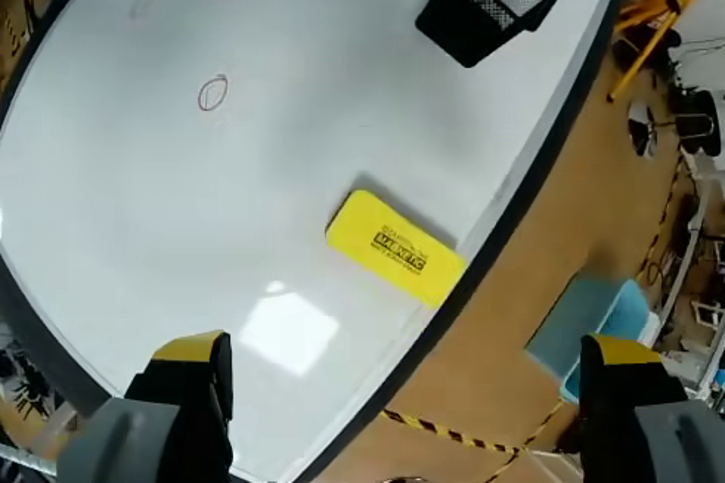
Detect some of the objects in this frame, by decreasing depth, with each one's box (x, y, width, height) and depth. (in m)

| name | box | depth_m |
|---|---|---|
| light blue bin | [526, 273, 124, 130] | 1.090 |
| yellow magnetic eraser | [326, 189, 139, 118] | 0.229 |

